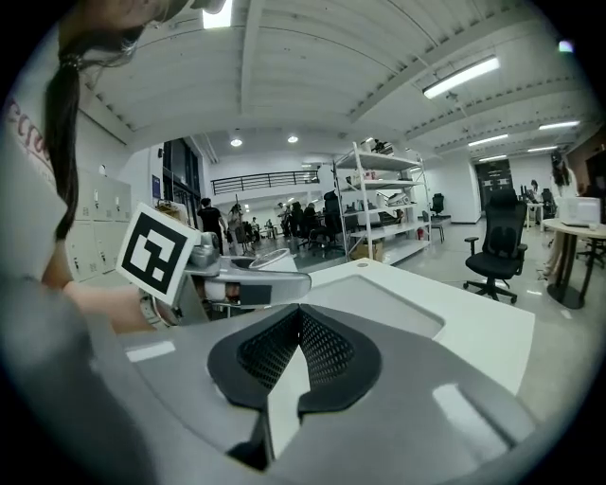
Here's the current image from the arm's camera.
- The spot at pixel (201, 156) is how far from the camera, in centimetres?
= 465.2
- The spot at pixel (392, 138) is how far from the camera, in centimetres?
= 234.5
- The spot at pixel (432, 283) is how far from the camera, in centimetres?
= 35.3
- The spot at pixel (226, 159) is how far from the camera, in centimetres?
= 582.9
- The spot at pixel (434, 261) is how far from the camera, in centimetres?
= 182.1
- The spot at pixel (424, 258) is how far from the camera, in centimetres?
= 205.0
